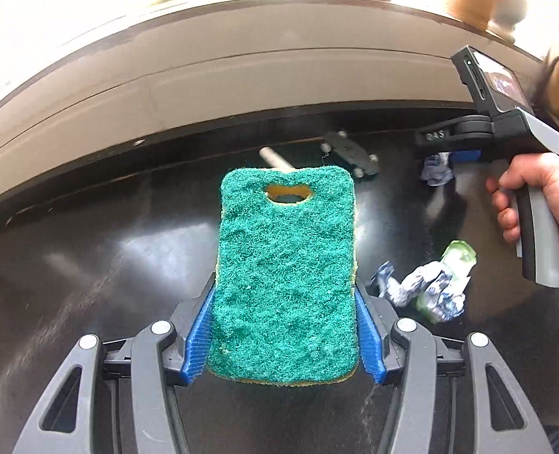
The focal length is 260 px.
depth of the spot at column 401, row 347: 7.0 cm
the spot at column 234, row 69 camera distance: 22.3 cm
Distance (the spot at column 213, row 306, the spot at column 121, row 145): 25.9 cm
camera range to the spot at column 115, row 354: 6.7 cm
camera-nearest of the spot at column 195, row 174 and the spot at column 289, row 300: The spot at column 289, row 300
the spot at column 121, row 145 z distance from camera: 25.7 cm
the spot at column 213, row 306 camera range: 10.0 cm
